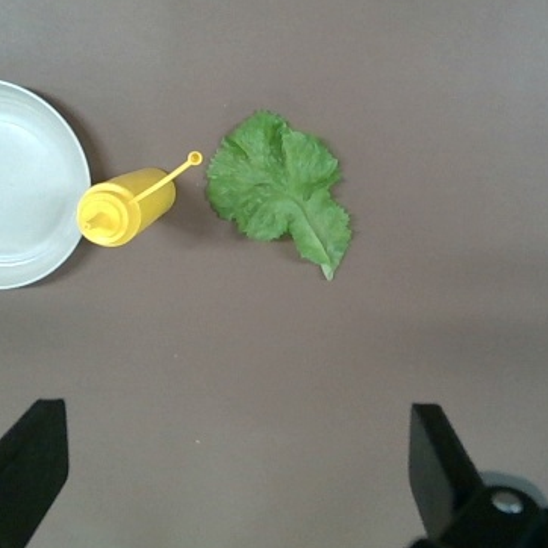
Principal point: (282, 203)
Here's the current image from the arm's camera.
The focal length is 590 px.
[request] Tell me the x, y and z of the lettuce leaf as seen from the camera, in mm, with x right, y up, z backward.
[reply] (-9, 27, -549)
